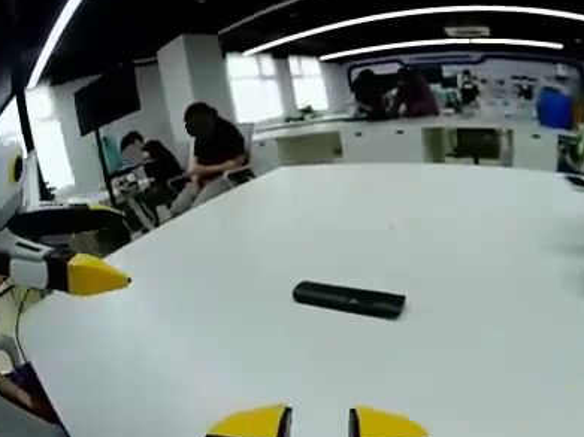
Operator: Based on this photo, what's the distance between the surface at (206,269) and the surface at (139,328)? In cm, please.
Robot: 17.9 centimeters
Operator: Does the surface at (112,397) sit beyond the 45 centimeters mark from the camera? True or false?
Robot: False
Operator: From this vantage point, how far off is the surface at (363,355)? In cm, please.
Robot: 29.8 centimeters
